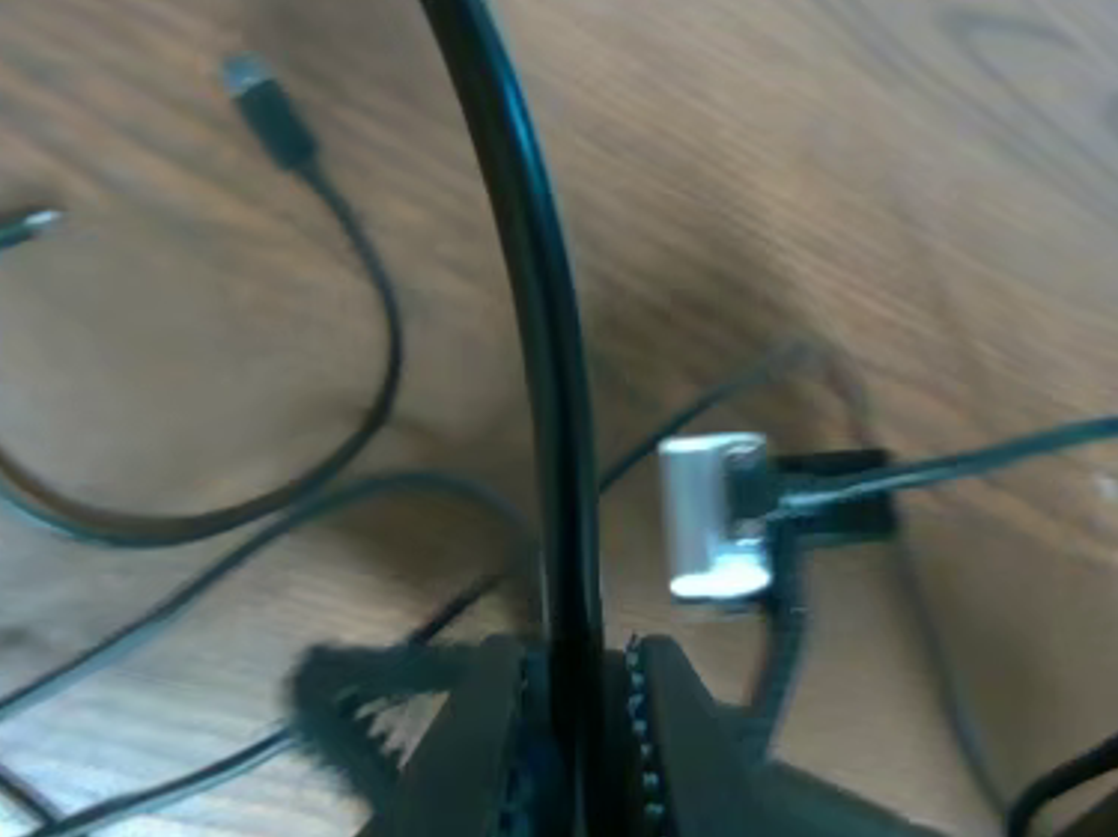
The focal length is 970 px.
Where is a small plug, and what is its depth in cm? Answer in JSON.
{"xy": [254, 84], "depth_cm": 31.5}
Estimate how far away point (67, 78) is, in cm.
28.8
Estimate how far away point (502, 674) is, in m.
0.083
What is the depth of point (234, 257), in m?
0.306
